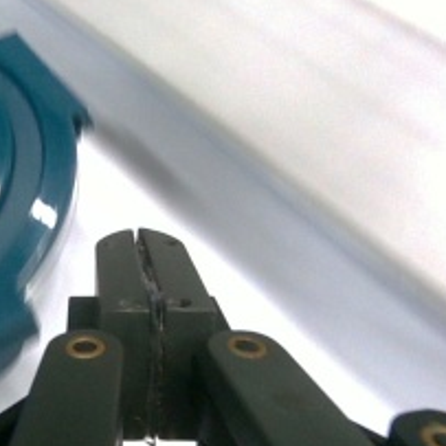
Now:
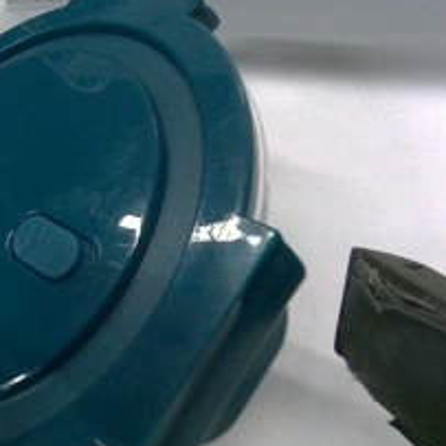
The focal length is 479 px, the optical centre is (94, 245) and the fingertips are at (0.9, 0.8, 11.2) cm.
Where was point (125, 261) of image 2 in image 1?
out of view
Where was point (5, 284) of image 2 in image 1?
out of view
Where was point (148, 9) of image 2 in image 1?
[48, 89]
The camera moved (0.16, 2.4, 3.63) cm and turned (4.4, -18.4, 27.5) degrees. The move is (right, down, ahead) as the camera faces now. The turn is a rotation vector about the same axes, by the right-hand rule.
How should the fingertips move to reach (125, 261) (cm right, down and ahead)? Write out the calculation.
In image 1: out of view, so can't triangulate
Depth by eye ≈ 9.8 cm
Right of the camera = (x − centre x) × depth / focal length = (125 − 94) × 9.8 / 479 = 0.6 cm
Down from the camera = (y − centre y) × depth / focal length = (261 − 245) × 9.8 / 479 = 0.3 cm
Offset = (right, down, depth) − fingertips = (0.6, 0.3, 9.8) − (0.9, 0.8, 11.2) = (-0.3, -0.5, -1.4) cm
Would the fingertips close on that exact spot? yes
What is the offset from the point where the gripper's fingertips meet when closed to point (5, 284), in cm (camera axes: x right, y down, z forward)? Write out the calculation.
In image 1: out of view, so can't triangulate
Depth by eye ≈ 11.4 cm
Right of the camera = (x − centre x) × depth / focal length = (5 − 94) × 11.4 / 479 = -2.1 cm
Down from the camera = (y − centre y) × depth / focal length = (284 − 245) × 11.4 / 479 = 0.9 cm
Offset = (right, down, depth) − fingertips = (-2.1, 0.9, 11.4) − (0.9, 0.8, 11.2) = (-3.0, 0.1, 0.2) cm
Would the fingertips close on that exact spot? maybe
